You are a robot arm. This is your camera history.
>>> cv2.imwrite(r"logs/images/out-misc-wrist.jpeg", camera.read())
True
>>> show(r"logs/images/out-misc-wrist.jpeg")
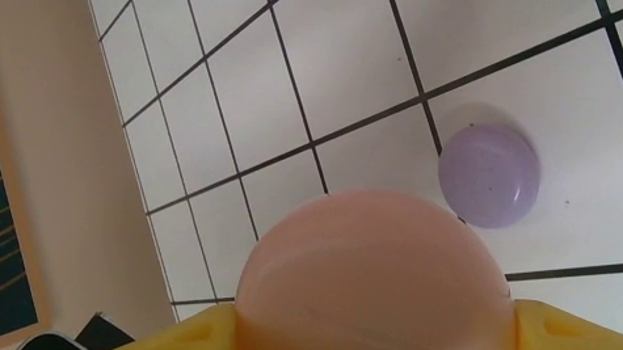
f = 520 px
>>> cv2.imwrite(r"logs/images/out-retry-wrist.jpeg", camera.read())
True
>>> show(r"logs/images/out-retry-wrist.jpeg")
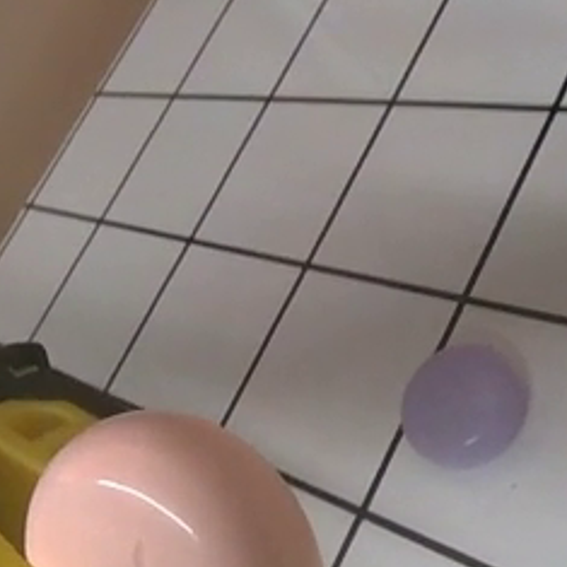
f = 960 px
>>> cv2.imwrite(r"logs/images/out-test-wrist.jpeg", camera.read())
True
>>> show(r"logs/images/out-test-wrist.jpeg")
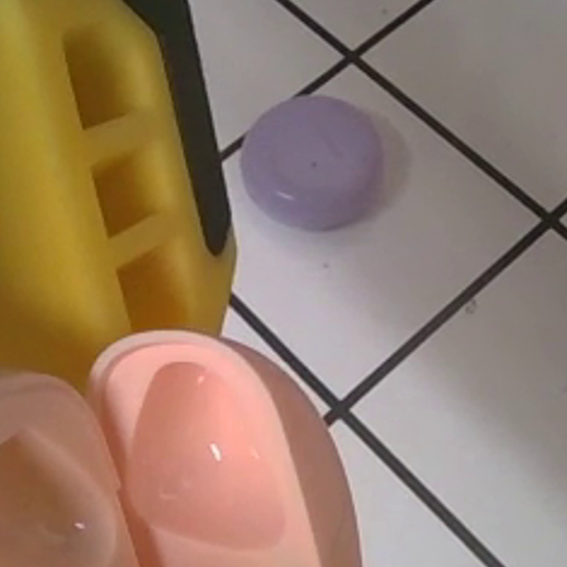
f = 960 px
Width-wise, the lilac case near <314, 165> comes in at five centimetres.
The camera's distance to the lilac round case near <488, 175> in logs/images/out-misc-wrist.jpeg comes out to twenty-three centimetres.
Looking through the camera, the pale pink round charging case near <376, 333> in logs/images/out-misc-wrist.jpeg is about eight centimetres away.
